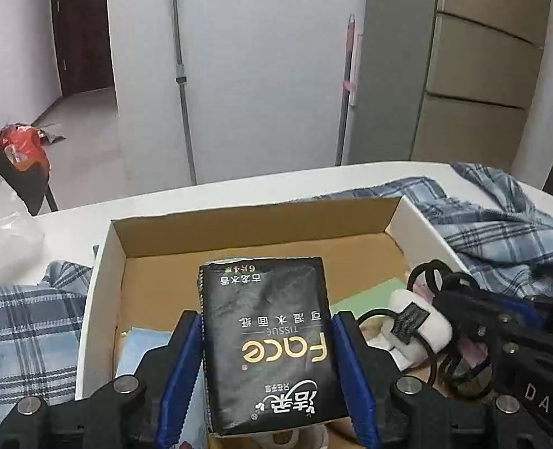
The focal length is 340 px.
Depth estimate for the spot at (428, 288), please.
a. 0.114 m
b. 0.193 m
b. 0.193 m
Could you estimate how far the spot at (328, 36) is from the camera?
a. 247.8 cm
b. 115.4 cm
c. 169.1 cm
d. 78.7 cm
b. 115.4 cm
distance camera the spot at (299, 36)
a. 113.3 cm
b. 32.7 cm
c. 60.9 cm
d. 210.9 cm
a. 113.3 cm
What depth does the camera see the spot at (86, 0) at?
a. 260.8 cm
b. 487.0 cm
a. 260.8 cm
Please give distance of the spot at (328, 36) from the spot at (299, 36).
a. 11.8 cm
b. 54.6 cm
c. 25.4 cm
a. 11.8 cm
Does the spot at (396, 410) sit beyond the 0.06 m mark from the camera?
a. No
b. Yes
b. Yes
